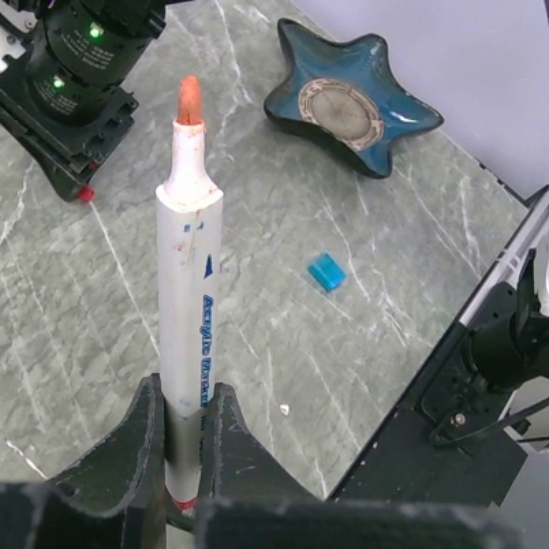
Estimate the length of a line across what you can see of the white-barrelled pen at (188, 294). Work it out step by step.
Physical span ≈ 1.1 cm
Endpoints: (159, 294), (216, 294)
Span in the image = 216 - 159 = 57 px
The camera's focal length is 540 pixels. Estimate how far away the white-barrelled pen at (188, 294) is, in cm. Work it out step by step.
Depth = focal length · physical span / span in the image = 540 · 1.1 / 57 = 10.4 cm
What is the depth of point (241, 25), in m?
0.630
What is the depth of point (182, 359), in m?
0.115
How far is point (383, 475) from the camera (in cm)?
45.3
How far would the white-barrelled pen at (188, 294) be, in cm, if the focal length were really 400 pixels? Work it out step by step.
Depth = focal length · physical span / span in the image = 400 · 1.1 / 57 = 7.7 cm
